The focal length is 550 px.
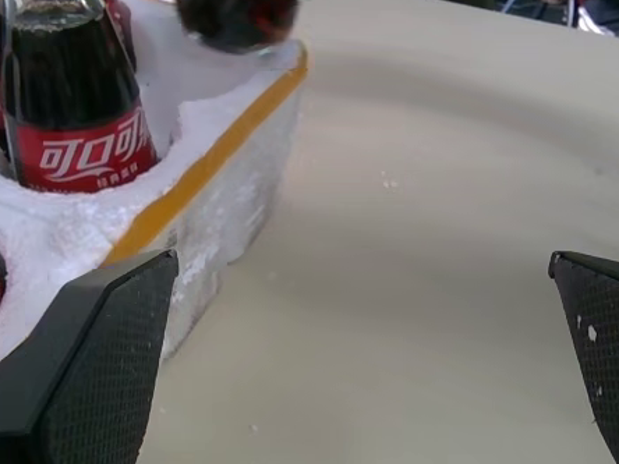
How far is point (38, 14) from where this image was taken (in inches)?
6.85

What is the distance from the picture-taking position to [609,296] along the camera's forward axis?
84mm

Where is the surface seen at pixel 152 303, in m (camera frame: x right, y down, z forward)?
(-0.026, 0.012, 0.092)

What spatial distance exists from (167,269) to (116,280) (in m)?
0.021

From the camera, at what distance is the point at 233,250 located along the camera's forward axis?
0.943ft

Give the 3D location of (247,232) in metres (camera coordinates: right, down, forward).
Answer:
(-0.034, 0.000, 0.299)

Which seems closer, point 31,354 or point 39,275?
point 31,354

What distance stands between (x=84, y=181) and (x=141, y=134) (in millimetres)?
29

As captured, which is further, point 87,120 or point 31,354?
point 87,120

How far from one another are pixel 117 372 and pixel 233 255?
0.215 metres

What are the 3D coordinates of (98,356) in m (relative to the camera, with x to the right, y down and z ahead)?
(-0.026, 0.015, 0.069)

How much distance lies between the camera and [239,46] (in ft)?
0.812

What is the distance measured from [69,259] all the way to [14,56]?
7.1 centimetres

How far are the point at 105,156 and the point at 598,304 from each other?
0.549ft

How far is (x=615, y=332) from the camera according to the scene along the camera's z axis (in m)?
0.082

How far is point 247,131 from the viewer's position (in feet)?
0.815

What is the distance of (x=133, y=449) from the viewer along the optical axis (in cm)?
7.9

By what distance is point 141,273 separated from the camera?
0.285 feet

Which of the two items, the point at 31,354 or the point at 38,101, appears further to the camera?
the point at 38,101

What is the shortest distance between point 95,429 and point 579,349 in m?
0.078

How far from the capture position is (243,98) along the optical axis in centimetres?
25.1
